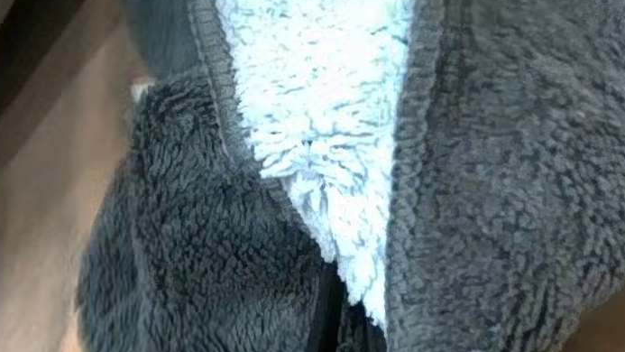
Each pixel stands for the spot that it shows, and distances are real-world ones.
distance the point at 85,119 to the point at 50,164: 24 mm.
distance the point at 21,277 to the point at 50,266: 18 mm.
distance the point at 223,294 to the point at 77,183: 92 mm.
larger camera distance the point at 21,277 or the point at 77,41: The point at 21,277.
